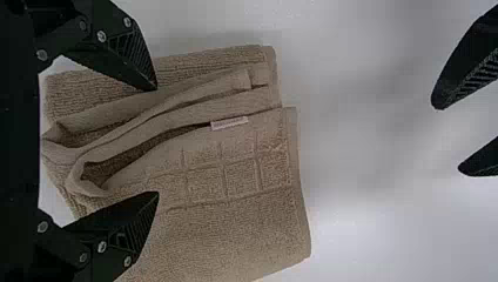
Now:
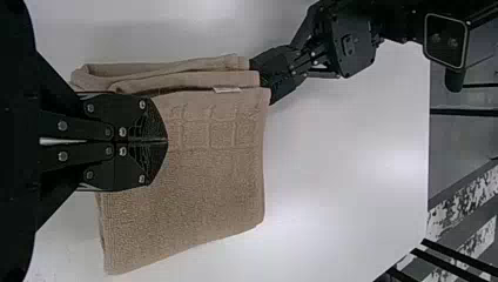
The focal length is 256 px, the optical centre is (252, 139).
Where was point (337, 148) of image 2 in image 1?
[413, 170]
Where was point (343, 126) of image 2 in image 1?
[428, 141]
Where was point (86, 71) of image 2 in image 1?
moved
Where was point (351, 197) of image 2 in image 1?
[422, 238]
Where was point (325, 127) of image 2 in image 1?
[401, 140]
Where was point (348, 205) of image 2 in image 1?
[415, 246]
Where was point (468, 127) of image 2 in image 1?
out of view
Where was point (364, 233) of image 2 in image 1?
out of view
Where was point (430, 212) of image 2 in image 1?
out of view
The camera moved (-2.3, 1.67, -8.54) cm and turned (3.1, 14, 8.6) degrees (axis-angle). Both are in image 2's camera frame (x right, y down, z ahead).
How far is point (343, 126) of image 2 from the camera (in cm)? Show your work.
Same point in image 1: (428, 141)
Lens distortion: small
Corrected for the turn = (428, 141) rotated by (-3.1, -14, -8.6) degrees = (347, 135)
Disparity in y = 135 - 126 = 9 px, too small to triangulate
Depth by eye ≈ 42.8 cm
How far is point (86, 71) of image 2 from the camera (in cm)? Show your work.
Same point in image 1: it moved, so can't triangulate
Depth by eye ≈ 22.0 cm
